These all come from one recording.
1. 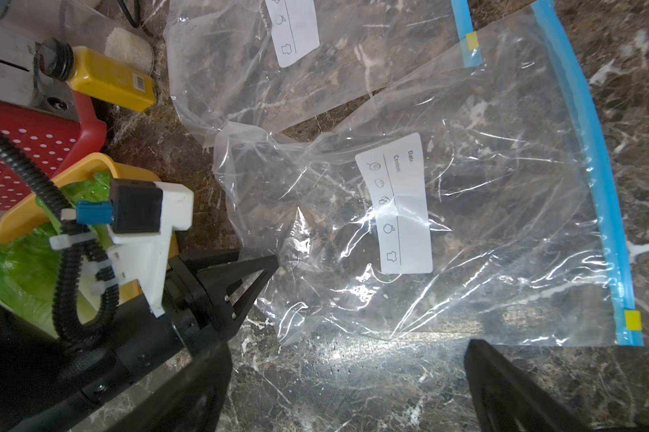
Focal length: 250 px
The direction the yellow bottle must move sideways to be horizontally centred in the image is right.
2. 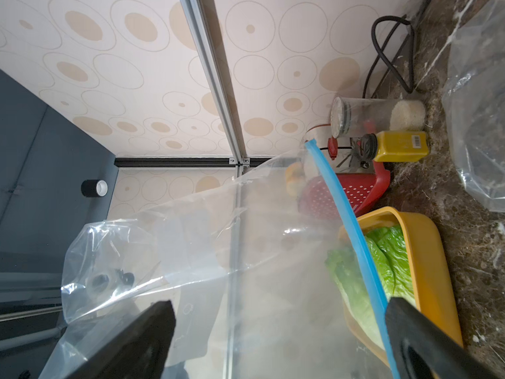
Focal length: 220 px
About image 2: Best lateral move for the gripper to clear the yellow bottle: left.
